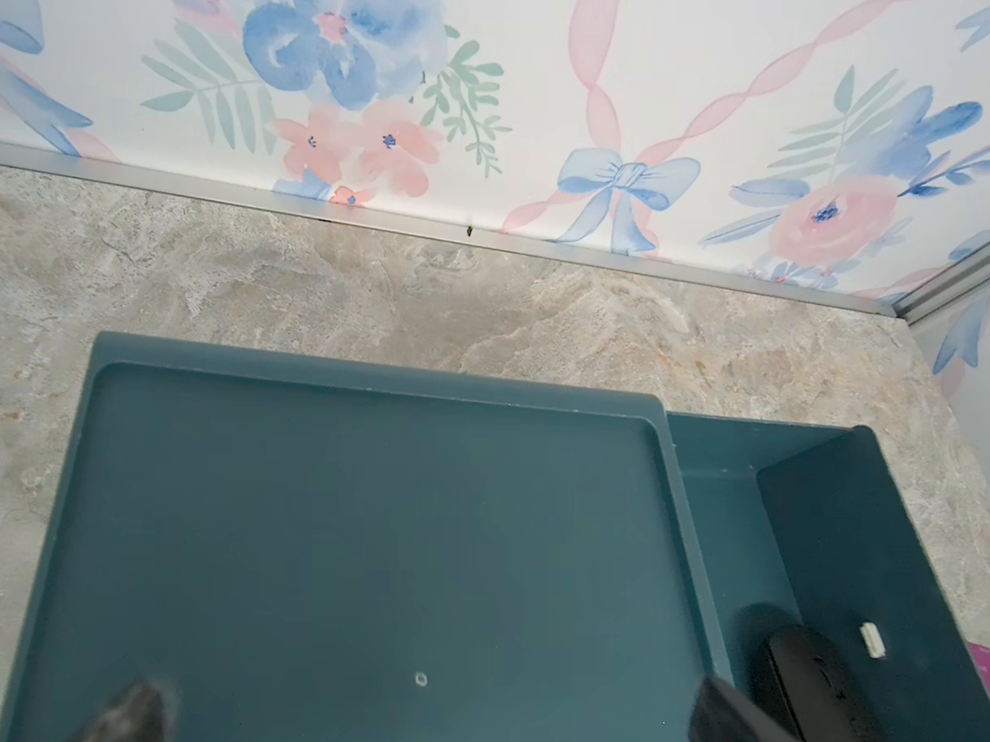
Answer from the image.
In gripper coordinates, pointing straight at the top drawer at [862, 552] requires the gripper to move down.
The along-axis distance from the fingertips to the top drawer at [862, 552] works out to 5.6 inches.
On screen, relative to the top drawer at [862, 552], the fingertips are lower.
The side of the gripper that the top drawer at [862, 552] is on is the right.
